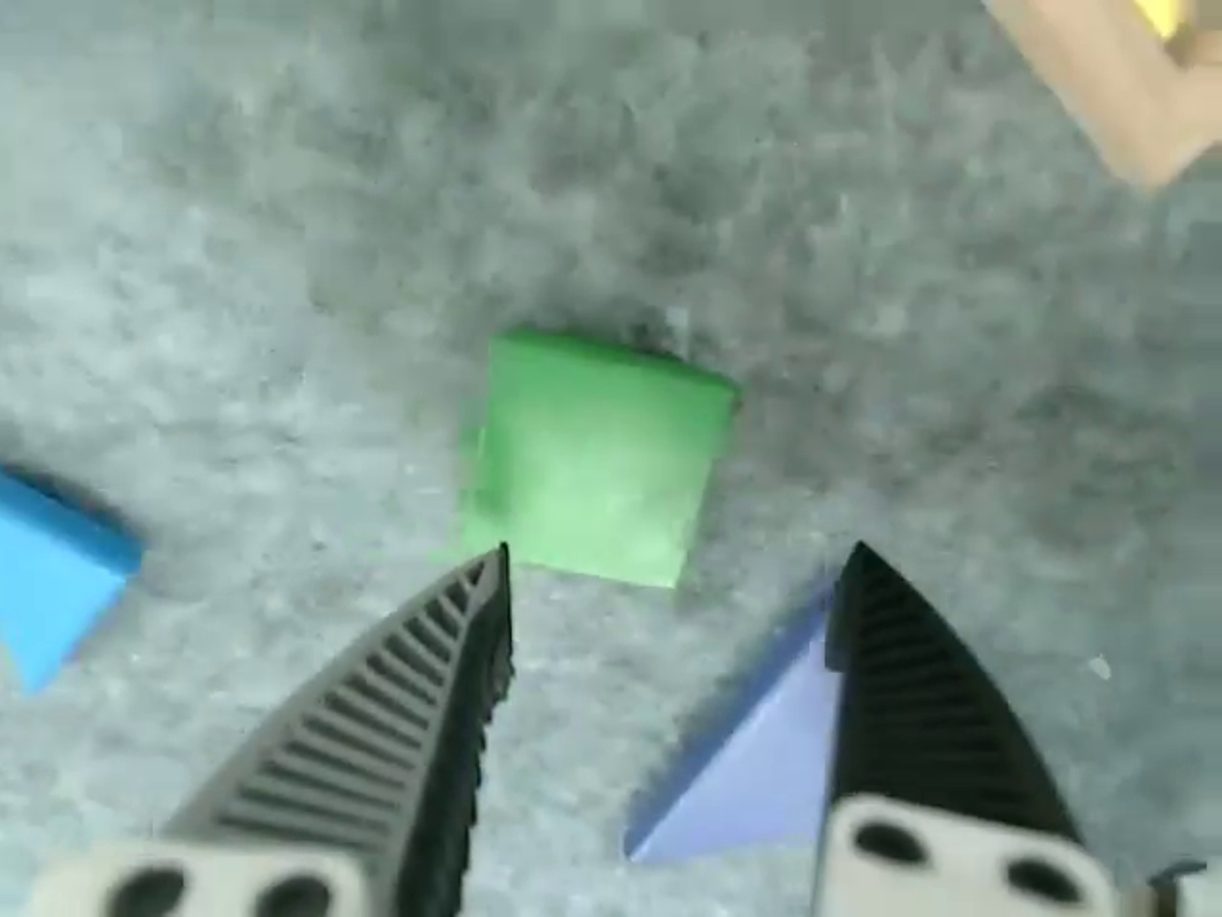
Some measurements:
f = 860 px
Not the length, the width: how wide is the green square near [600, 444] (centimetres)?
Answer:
3.5 cm wide.
